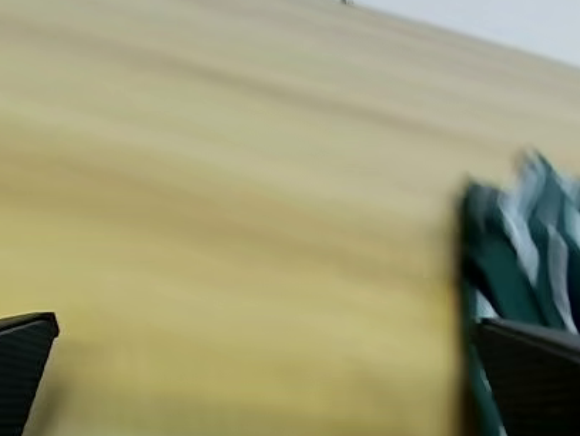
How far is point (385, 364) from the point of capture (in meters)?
0.14

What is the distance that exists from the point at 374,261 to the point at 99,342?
0.12 metres

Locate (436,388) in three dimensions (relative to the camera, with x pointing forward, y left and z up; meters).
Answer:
(0.142, -0.049, -0.057)

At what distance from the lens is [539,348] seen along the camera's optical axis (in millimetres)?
75

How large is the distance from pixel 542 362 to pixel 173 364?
0.09 m

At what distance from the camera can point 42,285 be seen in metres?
0.13

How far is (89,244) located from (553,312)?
163 mm

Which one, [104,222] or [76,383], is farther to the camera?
[104,222]

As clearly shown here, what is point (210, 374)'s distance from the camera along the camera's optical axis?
121mm

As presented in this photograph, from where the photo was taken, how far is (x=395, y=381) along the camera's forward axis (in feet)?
0.46

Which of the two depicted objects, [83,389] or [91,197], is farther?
[91,197]

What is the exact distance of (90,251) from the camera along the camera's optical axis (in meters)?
0.15

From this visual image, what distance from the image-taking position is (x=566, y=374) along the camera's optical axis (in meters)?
0.07

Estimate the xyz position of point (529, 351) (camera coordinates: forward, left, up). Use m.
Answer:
(0.078, -0.042, -0.024)

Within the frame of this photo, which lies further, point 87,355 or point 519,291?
point 519,291

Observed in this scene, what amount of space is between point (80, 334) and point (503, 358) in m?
0.11

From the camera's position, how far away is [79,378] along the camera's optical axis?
0.353ft

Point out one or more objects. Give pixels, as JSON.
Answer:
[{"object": "striped cloth", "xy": [563, 255]}]
